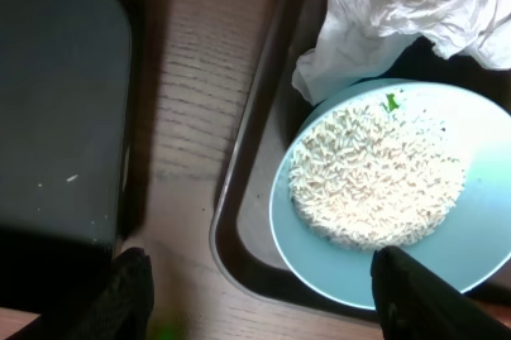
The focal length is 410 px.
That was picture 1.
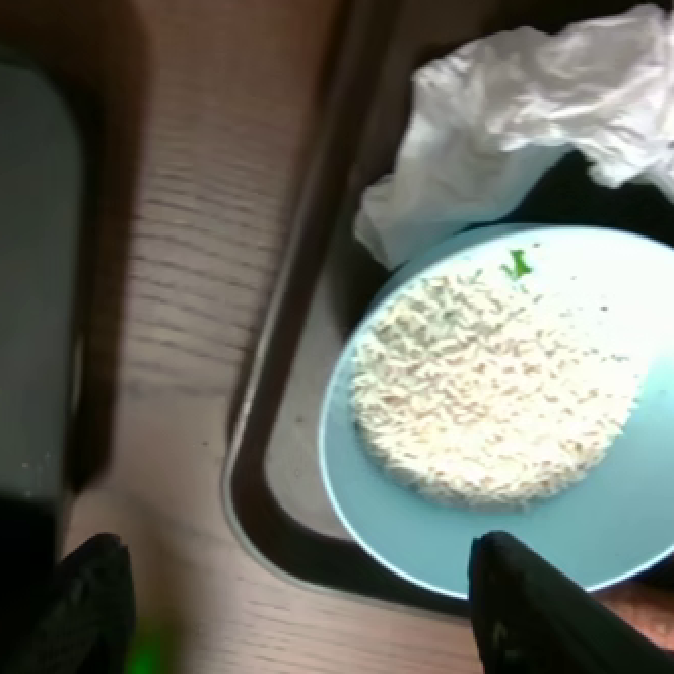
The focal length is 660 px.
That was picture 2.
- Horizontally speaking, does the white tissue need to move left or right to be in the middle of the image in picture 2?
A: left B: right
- A: left
